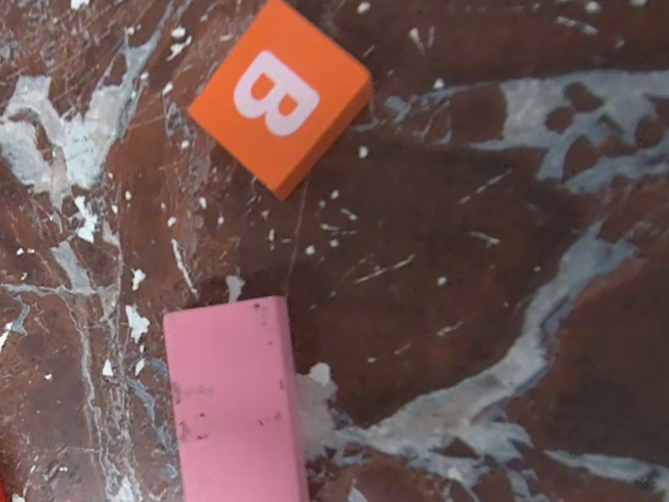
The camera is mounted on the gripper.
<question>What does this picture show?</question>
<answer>An orange block with a white letter B and a marked pink block rest on a dark brown surface with pale grey veins.</answer>
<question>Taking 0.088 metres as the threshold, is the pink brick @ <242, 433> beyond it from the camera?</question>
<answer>Yes</answer>
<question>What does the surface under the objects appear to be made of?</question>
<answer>Marble or marble-patterned stone</answer>
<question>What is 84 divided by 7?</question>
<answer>12</answer>
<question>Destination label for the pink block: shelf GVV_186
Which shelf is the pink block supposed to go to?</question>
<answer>The pink block should go to shelf GVV_186.</answer>
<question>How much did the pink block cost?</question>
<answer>I can't tell the price of the pink block from a photo.</answer>
